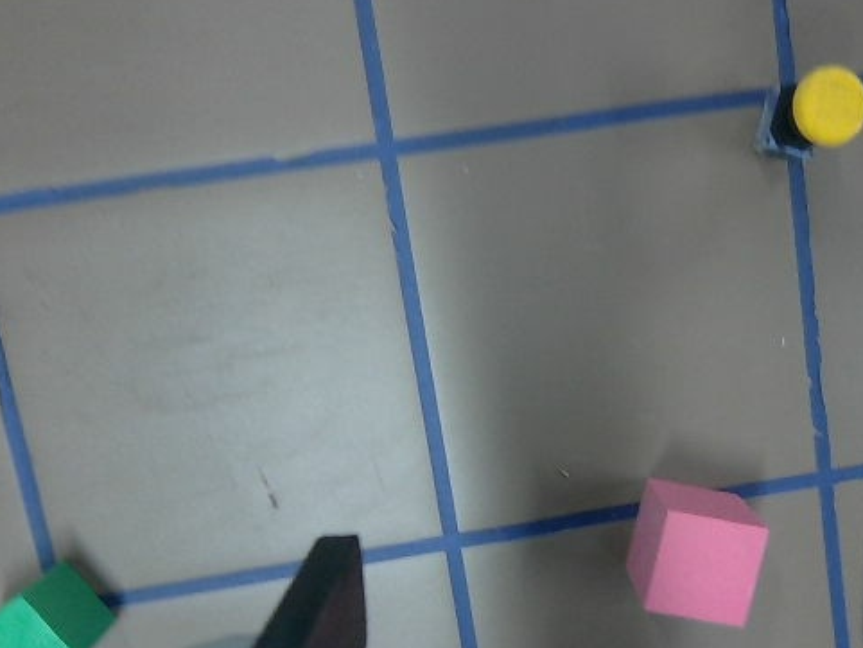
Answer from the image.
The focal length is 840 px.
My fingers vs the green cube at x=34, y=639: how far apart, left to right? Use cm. Should be 29.5 cm left.
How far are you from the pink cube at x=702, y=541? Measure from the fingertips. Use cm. The gap is 31.7 cm.
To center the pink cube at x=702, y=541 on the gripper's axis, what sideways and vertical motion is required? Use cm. You'd move 6.3 cm right and 12.9 cm down.
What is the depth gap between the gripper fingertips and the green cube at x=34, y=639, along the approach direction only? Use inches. About 9.9 in.
